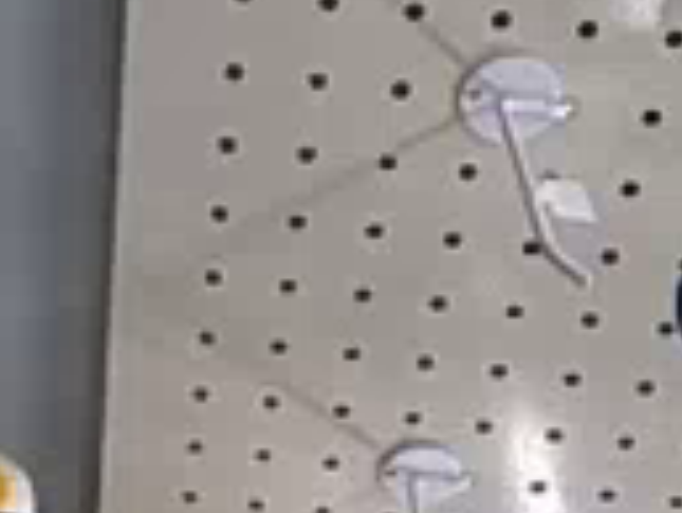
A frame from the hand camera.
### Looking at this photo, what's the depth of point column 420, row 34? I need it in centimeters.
Estimated at 39.2 centimeters.

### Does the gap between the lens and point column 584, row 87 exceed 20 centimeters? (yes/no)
yes

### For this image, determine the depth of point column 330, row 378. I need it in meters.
It's about 0.472 meters away.

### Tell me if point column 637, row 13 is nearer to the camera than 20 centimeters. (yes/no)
no

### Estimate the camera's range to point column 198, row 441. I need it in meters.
Approximately 0.490 meters.

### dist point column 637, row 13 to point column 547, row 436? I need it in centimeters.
roughly 18.3 centimeters

